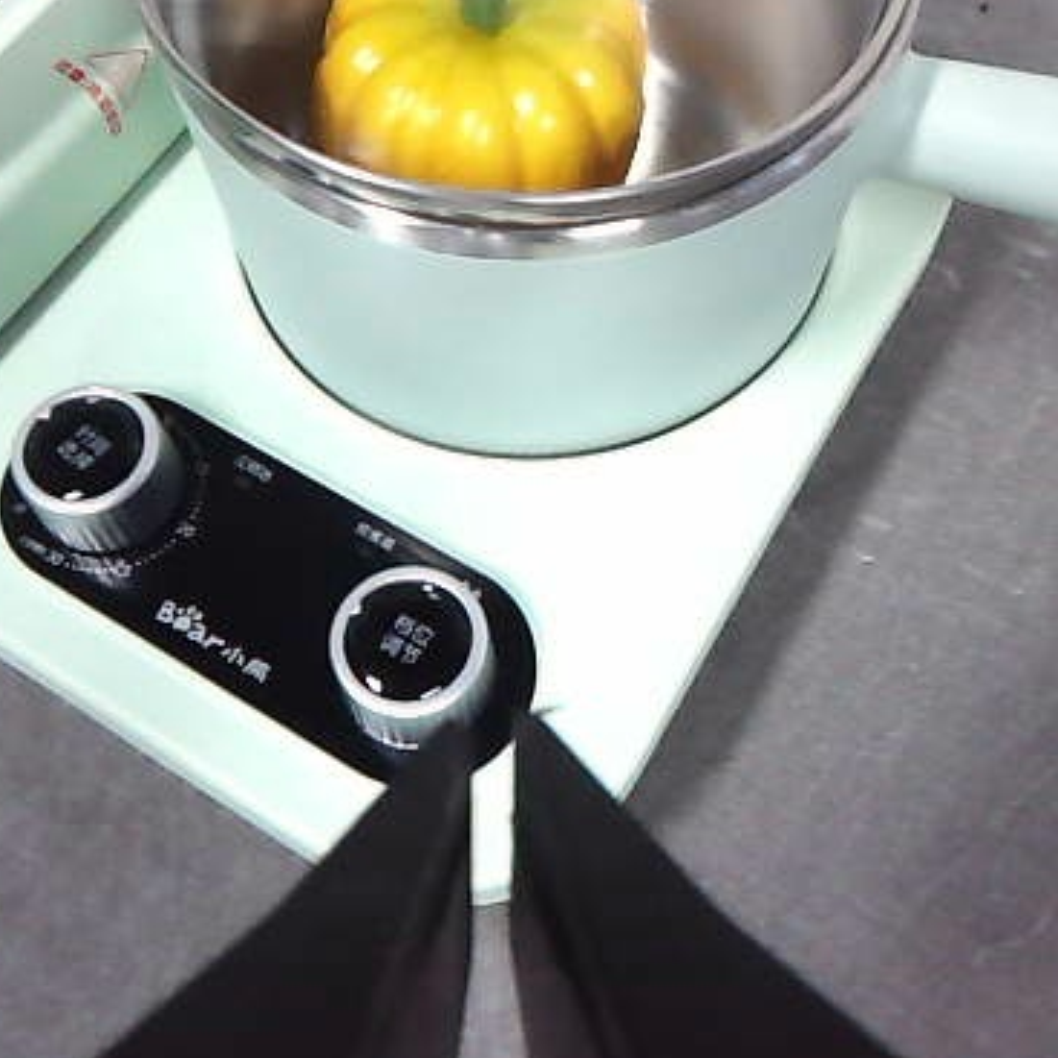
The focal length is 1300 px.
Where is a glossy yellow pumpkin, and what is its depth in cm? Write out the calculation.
Pixel: (479, 64)
Endpoints: (323, 46), (645, 65)
Apparent size = √((645 − 323)² + (65 − 46)²) = 323 px
Real size ≈ 7.4 cm
Distance from the camera = focal length × real size / apparent size = 1300 × 7.4 / 323 = 29.8 cm
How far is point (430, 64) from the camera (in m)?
0.289
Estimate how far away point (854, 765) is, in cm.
32.4
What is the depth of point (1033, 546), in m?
0.349
